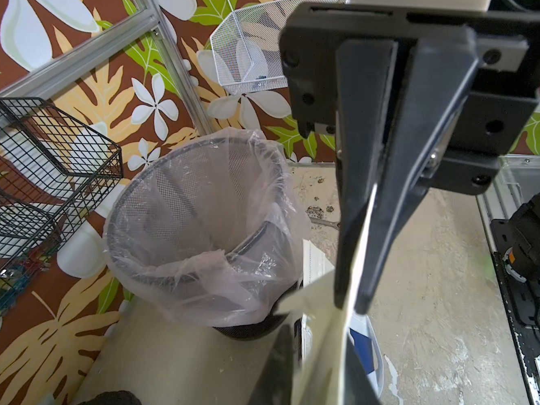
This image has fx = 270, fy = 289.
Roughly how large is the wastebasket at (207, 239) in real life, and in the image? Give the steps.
True span ≈ 26.8 cm
Edge pixels: (174, 150), (239, 325)
Span in pixels = √((239 - 174)² + (325 - 150)²) = 187 px
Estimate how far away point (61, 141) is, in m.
0.461
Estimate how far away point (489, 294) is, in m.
0.487
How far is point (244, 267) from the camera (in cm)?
30.0
